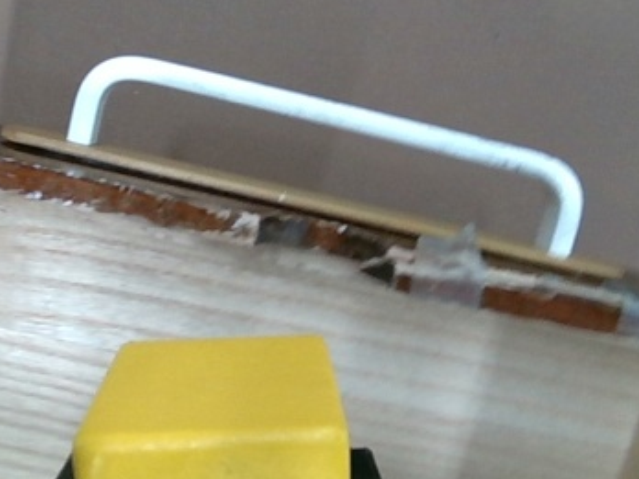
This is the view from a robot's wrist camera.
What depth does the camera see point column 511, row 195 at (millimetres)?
I'd say 387 millimeters.
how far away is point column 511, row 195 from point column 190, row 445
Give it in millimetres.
I get 295 millimeters.
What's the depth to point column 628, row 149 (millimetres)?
Roughly 387 millimeters from the viewpoint.
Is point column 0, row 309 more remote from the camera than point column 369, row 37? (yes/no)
no
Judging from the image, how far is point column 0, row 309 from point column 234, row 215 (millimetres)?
approx 119 millimeters
